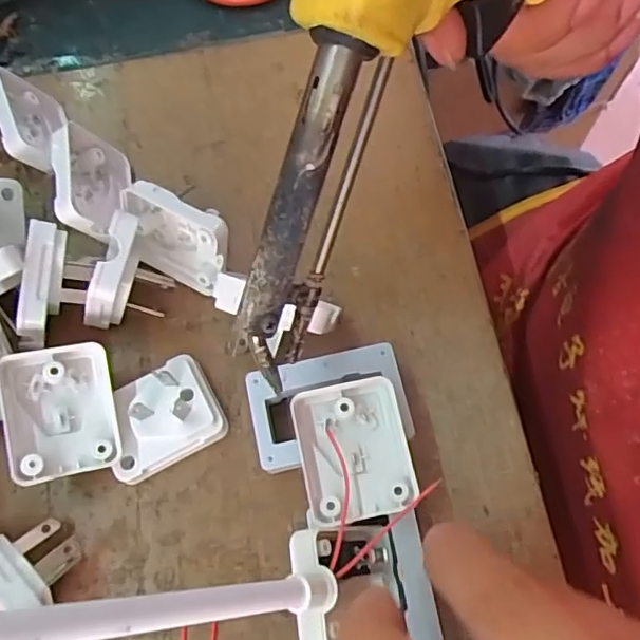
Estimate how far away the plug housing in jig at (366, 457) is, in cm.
22.3
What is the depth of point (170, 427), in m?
0.239
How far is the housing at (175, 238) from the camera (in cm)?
26.3
